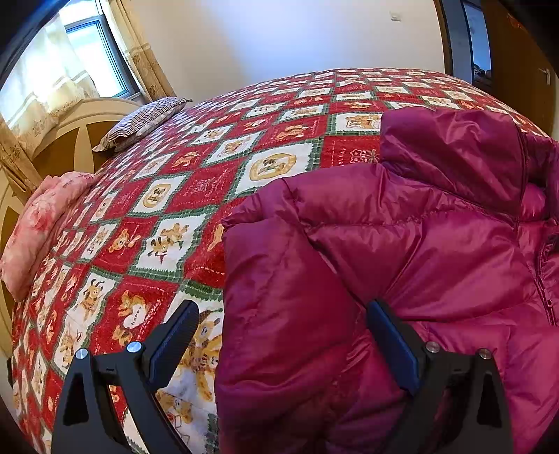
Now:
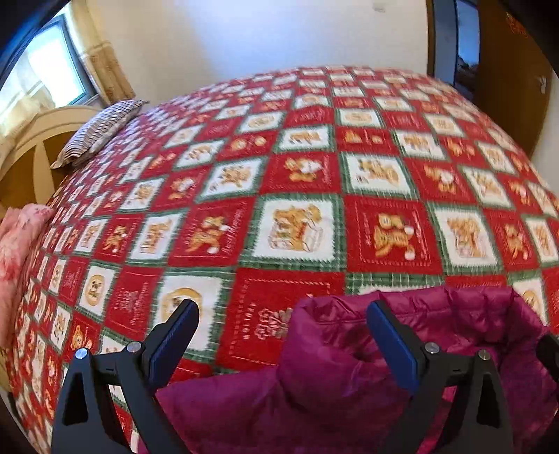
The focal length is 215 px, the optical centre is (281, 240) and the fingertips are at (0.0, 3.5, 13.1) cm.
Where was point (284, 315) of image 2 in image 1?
[370, 152]
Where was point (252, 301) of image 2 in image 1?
[342, 148]
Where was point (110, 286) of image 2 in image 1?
[179, 186]
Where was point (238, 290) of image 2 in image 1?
[328, 145]
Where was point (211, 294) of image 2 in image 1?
[304, 151]
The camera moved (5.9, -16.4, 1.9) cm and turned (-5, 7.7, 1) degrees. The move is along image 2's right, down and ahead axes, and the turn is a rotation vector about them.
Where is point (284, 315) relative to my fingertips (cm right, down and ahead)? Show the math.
Same point in image 1: (370, 152)
Lens distortion: too large to triangulate
Depth by eye ~ 16.7 cm
Right of the camera ~ 0.3 cm
Down from the camera ~ 6.1 cm
Offset = (right, down, depth) - fingertips = (0.3, 6.1, 16.7) - (0.0, 3.5, 13.1) = (0.3, 2.6, 3.6) cm
Between the fingers? no
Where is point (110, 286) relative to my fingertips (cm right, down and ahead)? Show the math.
Same point in image 1: (179, 186)
Lens distortion: too large to triangulate
Depth by eye ~ 22.7 cm
Right of the camera ~ -24.1 cm
Down from the camera ~ 6.6 cm
Offset = (right, down, depth) - fingertips = (-24.1, 6.6, 22.7) - (0.0, 3.5, 13.1) = (-24.1, 3.1, 9.6) cm
Between the fingers? no
